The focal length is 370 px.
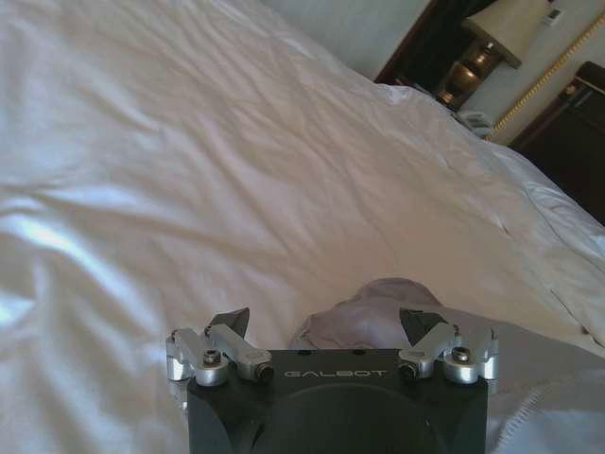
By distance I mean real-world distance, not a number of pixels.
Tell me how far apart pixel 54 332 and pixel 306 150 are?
424mm

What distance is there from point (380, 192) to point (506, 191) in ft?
1.965

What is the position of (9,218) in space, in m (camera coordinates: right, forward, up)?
(-0.192, 0.241, 0.008)

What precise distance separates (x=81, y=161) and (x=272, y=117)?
33.8cm

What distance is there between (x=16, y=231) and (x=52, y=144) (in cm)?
10.1

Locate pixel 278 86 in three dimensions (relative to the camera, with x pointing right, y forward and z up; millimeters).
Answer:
(-51, 719, 281)

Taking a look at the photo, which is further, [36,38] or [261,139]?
[261,139]

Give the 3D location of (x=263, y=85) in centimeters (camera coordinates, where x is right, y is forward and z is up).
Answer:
(-7.6, 68.1, 26.8)

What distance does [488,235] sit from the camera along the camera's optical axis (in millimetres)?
793

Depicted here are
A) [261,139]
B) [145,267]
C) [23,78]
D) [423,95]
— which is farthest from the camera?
[423,95]

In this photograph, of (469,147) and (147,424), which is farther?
(469,147)

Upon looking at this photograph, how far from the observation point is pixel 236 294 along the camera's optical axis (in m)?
0.308

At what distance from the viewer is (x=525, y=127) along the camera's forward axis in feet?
7.144

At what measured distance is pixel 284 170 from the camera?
487 millimetres

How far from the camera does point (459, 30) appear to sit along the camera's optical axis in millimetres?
3218

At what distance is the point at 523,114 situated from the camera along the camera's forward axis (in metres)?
2.217

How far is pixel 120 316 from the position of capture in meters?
0.237

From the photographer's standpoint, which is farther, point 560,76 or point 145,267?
point 560,76

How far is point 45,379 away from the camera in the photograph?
190 millimetres

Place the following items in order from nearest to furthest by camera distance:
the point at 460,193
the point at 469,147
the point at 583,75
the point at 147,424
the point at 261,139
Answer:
the point at 147,424 → the point at 261,139 → the point at 460,193 → the point at 469,147 → the point at 583,75

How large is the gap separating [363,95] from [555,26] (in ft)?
5.944

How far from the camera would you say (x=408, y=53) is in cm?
343.3

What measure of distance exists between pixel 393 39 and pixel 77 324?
383.9cm
